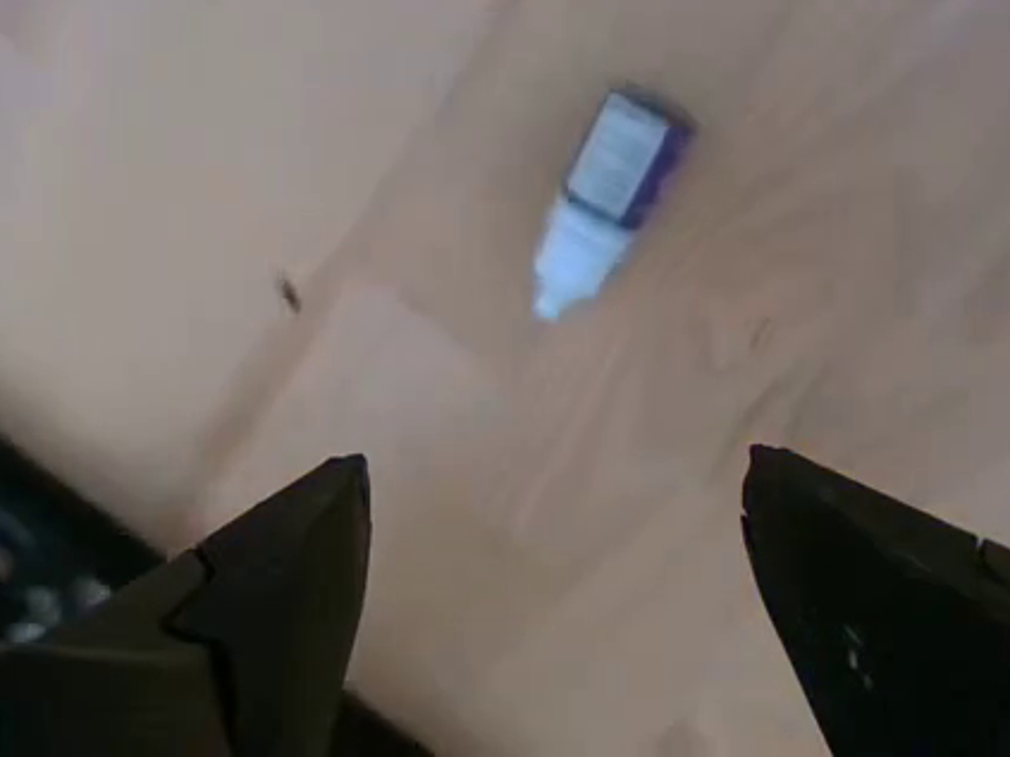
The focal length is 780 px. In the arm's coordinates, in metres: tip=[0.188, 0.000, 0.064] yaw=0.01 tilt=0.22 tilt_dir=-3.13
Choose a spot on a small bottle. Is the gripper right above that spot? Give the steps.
Small bottle: at (641, 134)
Going straight down, the gripper lands at: (597, 300)
Offset right in the image ≈ 0.008 m
Offset up in the image ≈ 0.041 m
Image right, in the arm's axes = (cos(yaw), sin(yaw)) = (cos(0.01), sin(0.01)) = (1.000, 0.010)
Image up, in the arm's axes = (-sin(yaw), cos(yaw)) = (-0.010, 1.000)
Move = offset right × image right + offset up × image up = 0.008 × (1.000, 0.010) + 0.041 × (-0.010, 1.000) = (0.008, 0.041) m
Goal = tip + move = (0.188, 0.000) + (0.008, 0.041) = (0.196, 0.041) m
Distance to move = √(0.008² + 0.041²) = 0.042 m
Lined up (within 0.02 m)? 0.042 ≥ 0.02, so no
